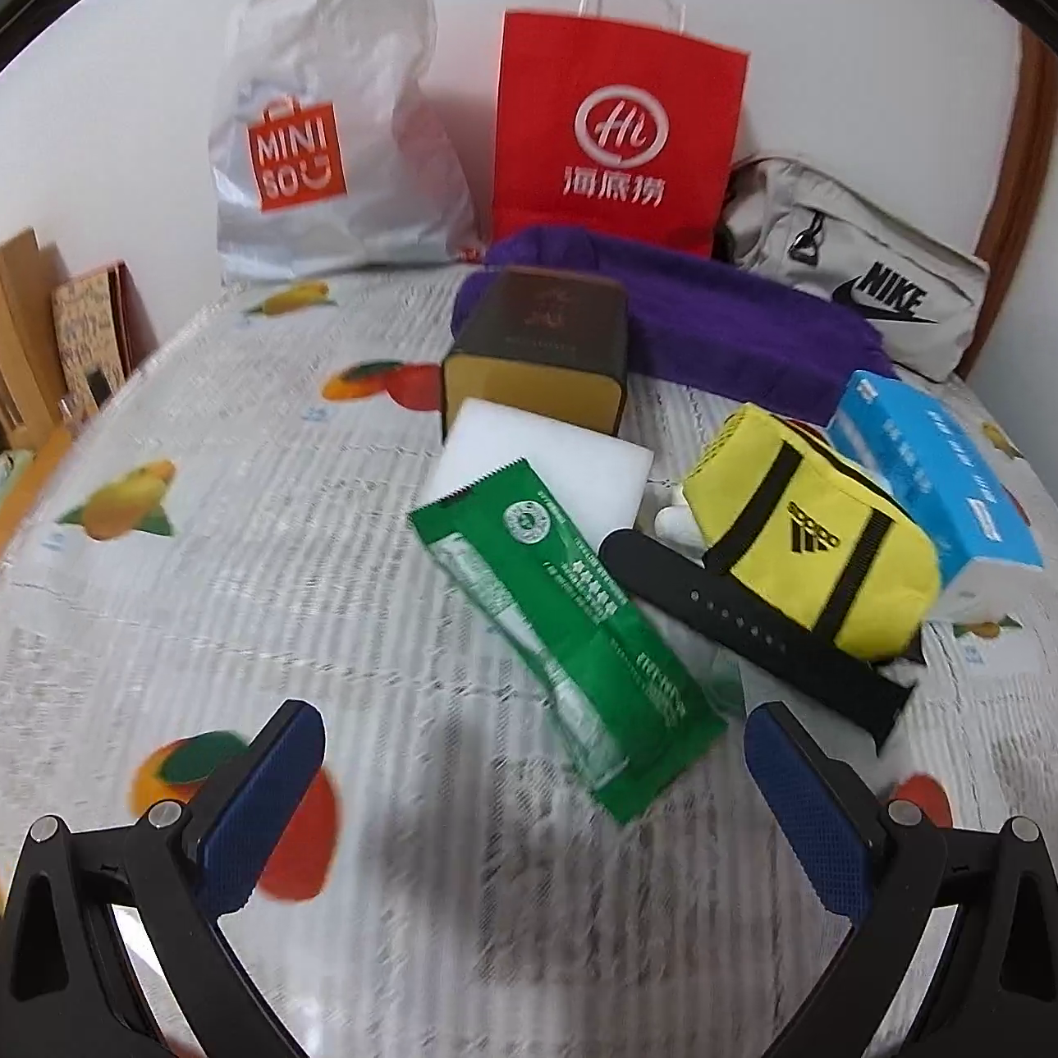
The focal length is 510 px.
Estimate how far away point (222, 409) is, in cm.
25.8
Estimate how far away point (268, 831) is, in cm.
7.6
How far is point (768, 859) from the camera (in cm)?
13.8
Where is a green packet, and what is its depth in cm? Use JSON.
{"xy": [633, 718], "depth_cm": 15.8}
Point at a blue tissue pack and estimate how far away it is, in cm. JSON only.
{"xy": [888, 426], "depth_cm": 23.3}
